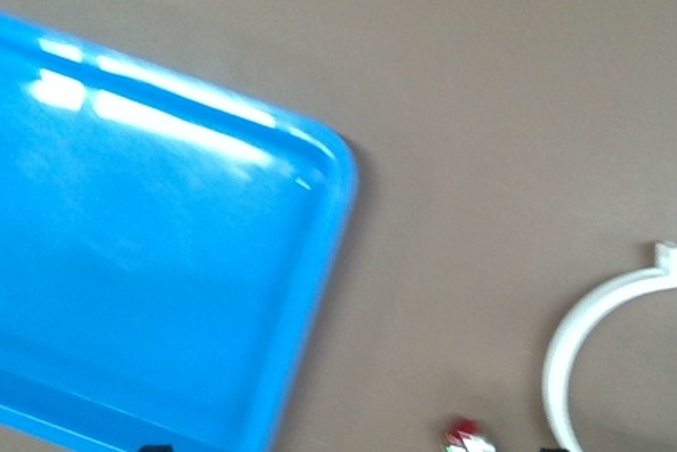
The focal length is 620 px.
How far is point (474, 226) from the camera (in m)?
0.42
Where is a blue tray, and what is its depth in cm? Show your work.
Pixel: (112, 229)
Edges: (13, 427), (139, 60)
Span in pixels = √((139 - 13)² + (427 - 60)²) = 388 px
True span ≈ 26.3 cm
Depth = focal length × true span / span in pixels = 620 × 26.3 / 388 = 42.0 cm
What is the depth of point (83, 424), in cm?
42.4
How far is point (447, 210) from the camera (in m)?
0.42
